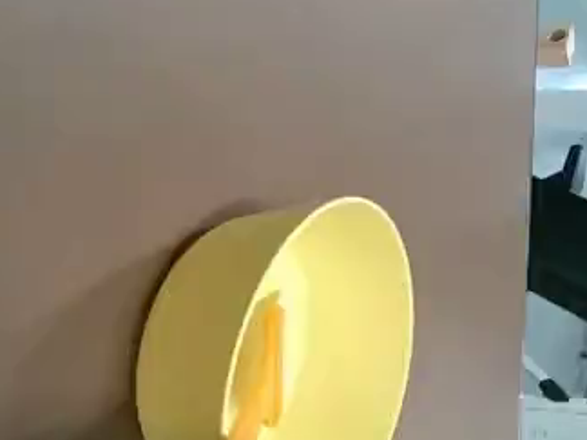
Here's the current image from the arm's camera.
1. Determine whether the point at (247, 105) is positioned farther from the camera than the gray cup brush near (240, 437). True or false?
true
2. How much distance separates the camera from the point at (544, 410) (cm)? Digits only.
229.3
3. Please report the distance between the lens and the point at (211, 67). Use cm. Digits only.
22.8
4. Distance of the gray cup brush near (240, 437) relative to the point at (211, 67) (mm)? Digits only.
116
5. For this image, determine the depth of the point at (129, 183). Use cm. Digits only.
20.1
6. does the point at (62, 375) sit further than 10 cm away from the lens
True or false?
true
